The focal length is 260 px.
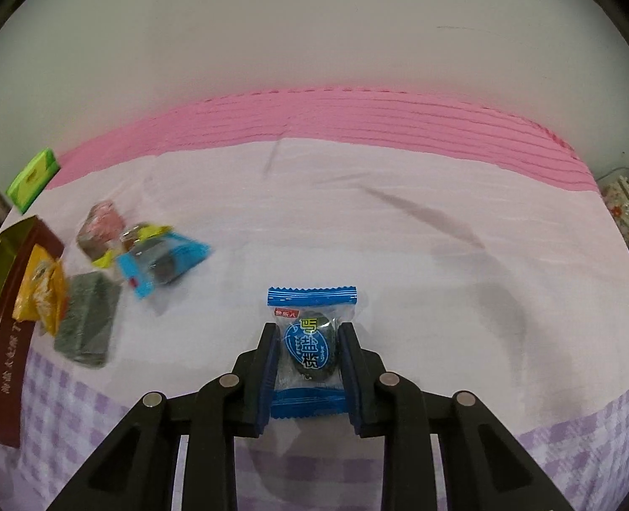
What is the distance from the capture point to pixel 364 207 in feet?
0.581

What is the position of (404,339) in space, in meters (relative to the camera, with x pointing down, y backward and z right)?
(0.043, -0.124, 0.047)

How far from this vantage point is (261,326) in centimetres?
13.1

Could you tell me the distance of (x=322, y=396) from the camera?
0.329 ft

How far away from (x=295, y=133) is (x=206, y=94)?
8.01 inches

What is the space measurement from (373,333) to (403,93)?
1.055 feet

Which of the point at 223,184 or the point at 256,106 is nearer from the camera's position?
the point at 223,184

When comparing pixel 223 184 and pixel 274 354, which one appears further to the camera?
pixel 223 184

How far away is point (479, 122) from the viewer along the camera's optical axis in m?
0.259

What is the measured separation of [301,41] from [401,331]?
0.353 metres

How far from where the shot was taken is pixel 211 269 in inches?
6.04

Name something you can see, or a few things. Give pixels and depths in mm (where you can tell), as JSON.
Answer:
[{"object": "yellow packet", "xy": [43, 301]}, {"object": "blue-wrapped plum candy", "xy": [311, 345], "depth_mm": 102}, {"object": "dark green packet", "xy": [87, 320], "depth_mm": 107}, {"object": "blue-ended candy", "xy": [159, 265], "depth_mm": 131}, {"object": "pink-brown packet", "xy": [100, 227], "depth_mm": 148}]

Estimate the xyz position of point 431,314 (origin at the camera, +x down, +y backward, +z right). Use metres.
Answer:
(0.032, -0.130, 0.065)

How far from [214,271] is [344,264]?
8.0 centimetres

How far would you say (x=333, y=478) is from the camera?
0.085 metres

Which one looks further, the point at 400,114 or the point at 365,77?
the point at 365,77

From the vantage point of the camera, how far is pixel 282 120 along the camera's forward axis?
261 mm

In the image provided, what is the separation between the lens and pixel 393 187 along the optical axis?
0.189m
